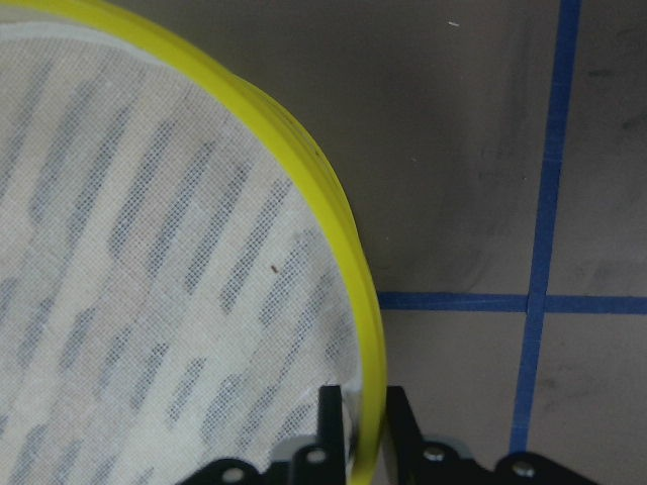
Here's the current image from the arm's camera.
**Order the point at (375,29) and the point at (238,415) by distance to the camera: which is closest?**
point at (238,415)

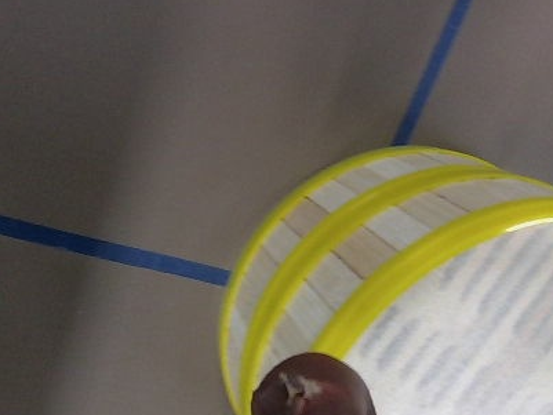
**Order the point at (199,17) and the point at (533,167) by distance to the camera: which is closest?**
point at (199,17)

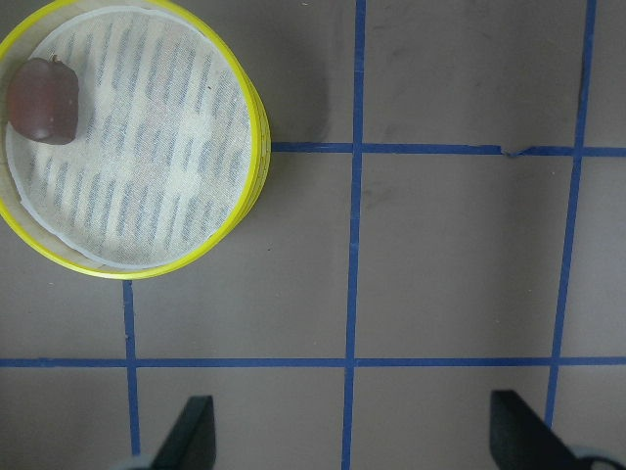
**Order the point at (91,350) and the point at (80,179) by distance to the camera: which is closest?**
point at (80,179)

